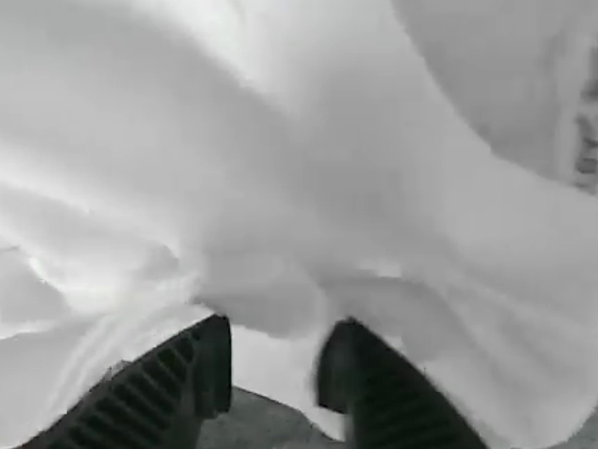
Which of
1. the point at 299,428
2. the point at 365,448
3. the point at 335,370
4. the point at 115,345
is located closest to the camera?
the point at 365,448

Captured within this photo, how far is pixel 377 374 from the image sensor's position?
10.9 centimetres

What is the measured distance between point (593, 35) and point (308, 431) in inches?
5.27

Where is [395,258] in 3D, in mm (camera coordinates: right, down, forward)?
(20, 7, 130)

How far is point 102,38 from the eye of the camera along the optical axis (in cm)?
10.6

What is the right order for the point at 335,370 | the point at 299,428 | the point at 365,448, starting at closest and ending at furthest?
the point at 365,448
the point at 335,370
the point at 299,428

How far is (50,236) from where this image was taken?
0.439ft

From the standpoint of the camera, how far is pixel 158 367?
0.110 metres

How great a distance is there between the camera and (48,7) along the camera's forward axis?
0.340ft

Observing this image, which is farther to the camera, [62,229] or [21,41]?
[62,229]

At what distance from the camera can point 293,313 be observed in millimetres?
137

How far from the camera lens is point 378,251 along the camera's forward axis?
130 mm

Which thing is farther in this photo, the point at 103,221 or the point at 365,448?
the point at 103,221

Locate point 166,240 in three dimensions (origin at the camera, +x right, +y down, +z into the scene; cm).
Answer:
(-2.8, 0.3, 13.2)

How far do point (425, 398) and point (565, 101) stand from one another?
52mm

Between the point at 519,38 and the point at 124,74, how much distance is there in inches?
2.56

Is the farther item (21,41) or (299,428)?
(299,428)

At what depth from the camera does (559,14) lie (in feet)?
0.301

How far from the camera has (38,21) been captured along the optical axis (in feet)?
0.346

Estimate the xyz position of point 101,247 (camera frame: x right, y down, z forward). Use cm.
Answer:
(-4.3, 0.5, 13.4)

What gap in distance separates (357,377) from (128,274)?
58mm

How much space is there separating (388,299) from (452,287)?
14 mm

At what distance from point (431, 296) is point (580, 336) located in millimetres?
31
